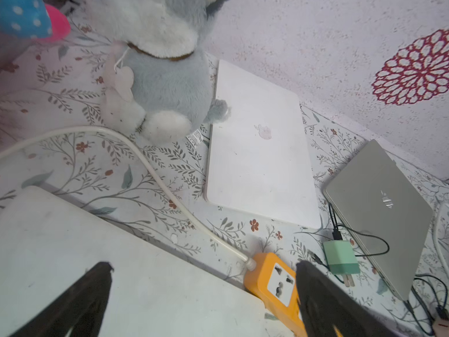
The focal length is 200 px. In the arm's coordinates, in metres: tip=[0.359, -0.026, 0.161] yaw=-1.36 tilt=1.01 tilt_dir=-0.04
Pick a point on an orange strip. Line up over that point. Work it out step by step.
Orange strip: at (272, 284)
Going straight down, the gripper lands at: (163, 272)
Gap right in the picture ≈ 0.128 m
Gap up in the picture ≈ -0.012 m
Picture right, in the arm's axes = (cos(yaw), sin(yaw)) = (cos(-1.36), sin(-1.36)) = (0.209, -0.978)
Picture up, in the arm's axes = (-sin(yaw), cos(yaw)) = (0.978, 0.209)
Move = gap right × picture right + gap up × picture up = 0.128 × (0.209, -0.978) + (-0.012) × (0.978, 0.209) = (0.015, -0.128) m
Goal = tip + move = (0.359, -0.026) + (0.015, -0.128) = (0.374, -0.154) m
Length of the move = √(0.015² + (-0.128)²) = 0.129 m
Lined up before moving (within 0.02 m)? 0.129 ≥ 0.02, so no
